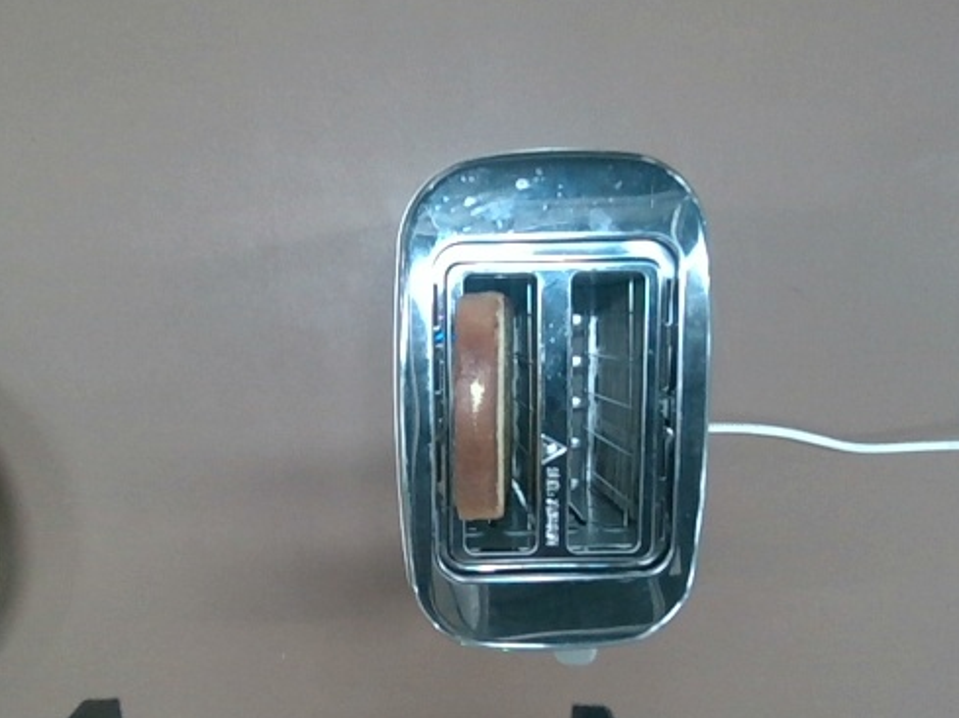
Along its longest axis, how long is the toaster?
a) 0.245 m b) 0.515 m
a
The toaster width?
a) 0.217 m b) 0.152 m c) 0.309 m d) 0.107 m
b
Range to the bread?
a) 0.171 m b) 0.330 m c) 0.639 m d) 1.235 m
b
